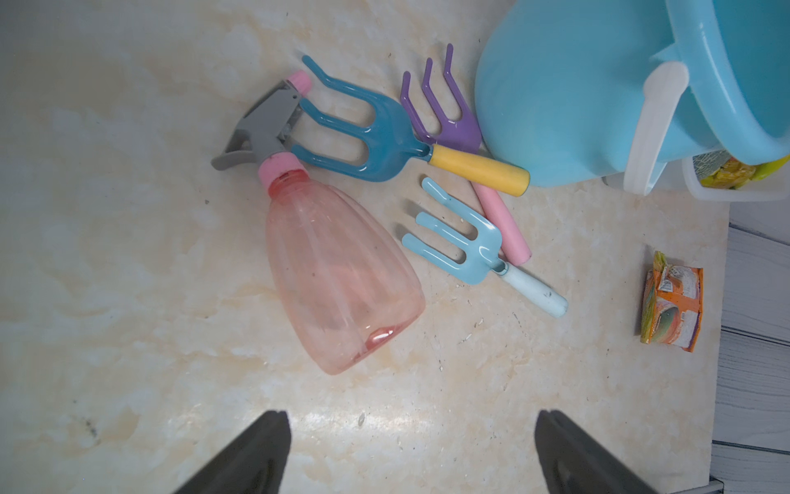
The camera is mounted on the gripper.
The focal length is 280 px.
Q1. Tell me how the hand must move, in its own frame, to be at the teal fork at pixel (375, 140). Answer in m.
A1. 0.023 left, 0.067 up, 0.189 forward

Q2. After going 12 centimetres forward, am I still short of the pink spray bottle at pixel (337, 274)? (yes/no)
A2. No.

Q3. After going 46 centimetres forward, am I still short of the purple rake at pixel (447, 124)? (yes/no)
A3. No.

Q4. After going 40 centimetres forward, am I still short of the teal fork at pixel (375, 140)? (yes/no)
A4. No.

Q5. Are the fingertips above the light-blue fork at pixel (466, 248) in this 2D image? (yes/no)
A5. No.

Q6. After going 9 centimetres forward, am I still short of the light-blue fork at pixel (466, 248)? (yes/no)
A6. Yes.

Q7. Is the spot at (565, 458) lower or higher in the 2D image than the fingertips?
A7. Lower.

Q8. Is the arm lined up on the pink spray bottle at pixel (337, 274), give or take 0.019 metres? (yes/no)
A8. No.

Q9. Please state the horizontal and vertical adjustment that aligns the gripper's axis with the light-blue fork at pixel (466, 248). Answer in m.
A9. 0.062 right, 0.026 down

